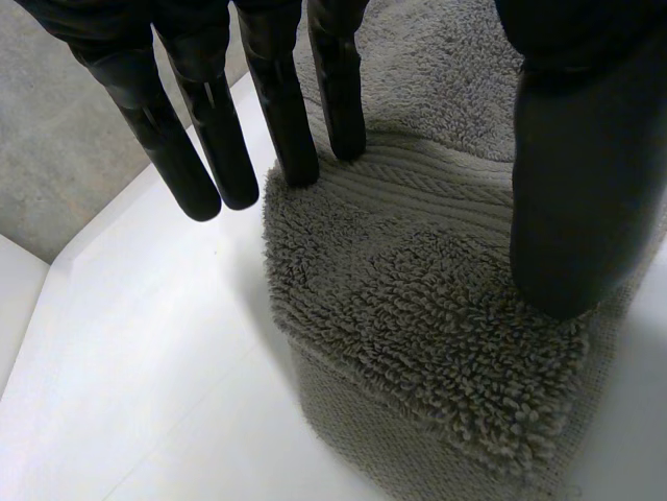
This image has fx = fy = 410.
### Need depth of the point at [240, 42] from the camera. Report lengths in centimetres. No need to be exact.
roughly 61 centimetres

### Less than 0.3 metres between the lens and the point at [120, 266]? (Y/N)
N

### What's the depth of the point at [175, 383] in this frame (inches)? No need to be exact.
roughly 8 inches

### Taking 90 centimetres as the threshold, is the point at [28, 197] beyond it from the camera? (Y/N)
N

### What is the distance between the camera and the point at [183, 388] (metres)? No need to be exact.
roughly 0.19 metres

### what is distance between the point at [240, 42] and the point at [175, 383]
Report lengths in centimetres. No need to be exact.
roughly 56 centimetres

